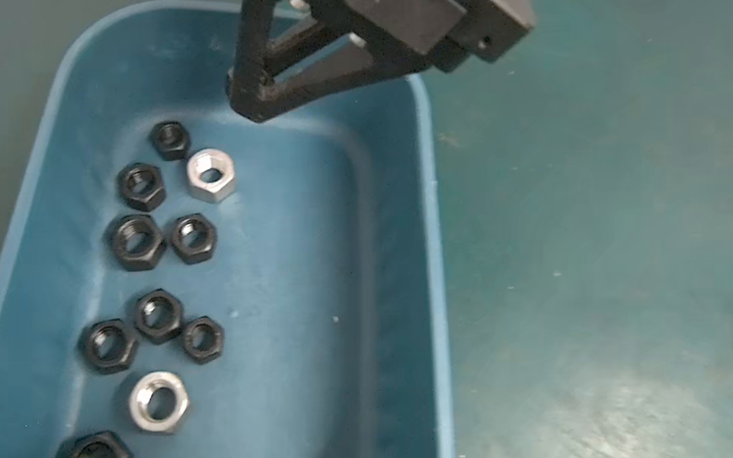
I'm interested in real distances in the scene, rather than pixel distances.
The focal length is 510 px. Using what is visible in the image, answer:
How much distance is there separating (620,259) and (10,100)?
1.131 ft

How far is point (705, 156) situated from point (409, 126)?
209mm

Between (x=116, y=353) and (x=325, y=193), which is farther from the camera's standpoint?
(x=325, y=193)

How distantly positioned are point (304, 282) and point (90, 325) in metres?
0.10

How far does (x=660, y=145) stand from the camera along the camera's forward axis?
34.1 centimetres

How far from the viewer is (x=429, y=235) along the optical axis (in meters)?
0.21

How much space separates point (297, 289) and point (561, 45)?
0.782 ft

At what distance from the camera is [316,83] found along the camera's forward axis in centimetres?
18.0

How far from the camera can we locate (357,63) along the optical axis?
0.559 ft

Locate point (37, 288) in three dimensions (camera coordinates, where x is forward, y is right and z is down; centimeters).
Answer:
(18.5, -13.1, 2.2)

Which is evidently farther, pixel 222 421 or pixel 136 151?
pixel 136 151

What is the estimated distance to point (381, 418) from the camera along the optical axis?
8.94 inches

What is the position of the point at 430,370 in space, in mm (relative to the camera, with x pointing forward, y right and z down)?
(189, 22, 48)

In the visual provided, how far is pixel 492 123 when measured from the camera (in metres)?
0.32

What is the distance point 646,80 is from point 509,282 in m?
0.18

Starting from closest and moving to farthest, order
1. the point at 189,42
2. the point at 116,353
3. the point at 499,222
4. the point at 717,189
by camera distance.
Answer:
the point at 116,353 < the point at 189,42 < the point at 499,222 < the point at 717,189

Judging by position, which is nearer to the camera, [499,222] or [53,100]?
[53,100]

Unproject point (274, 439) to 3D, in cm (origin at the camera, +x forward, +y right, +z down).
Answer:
(21.9, -4.2, 8.7)

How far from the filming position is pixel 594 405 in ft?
0.86

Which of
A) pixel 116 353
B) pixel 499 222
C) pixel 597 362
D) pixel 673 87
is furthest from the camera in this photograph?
pixel 673 87

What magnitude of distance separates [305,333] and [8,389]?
125mm

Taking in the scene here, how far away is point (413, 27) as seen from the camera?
13.8 centimetres

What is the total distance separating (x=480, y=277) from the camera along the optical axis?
0.910 ft
